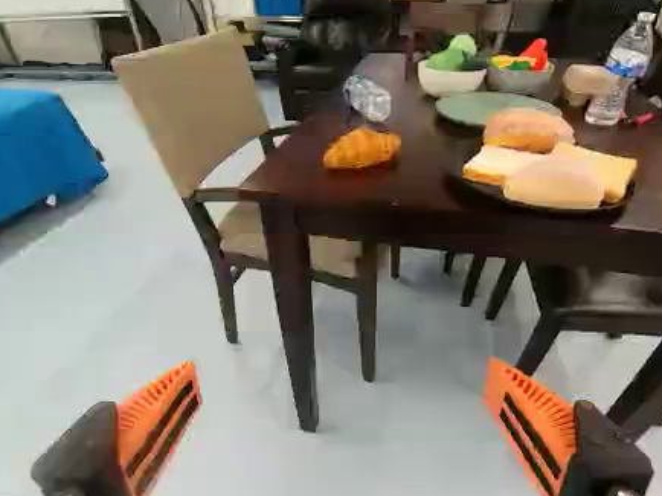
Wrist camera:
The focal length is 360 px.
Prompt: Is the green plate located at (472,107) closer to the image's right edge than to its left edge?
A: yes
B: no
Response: A

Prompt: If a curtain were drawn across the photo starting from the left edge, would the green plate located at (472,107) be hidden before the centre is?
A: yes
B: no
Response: B

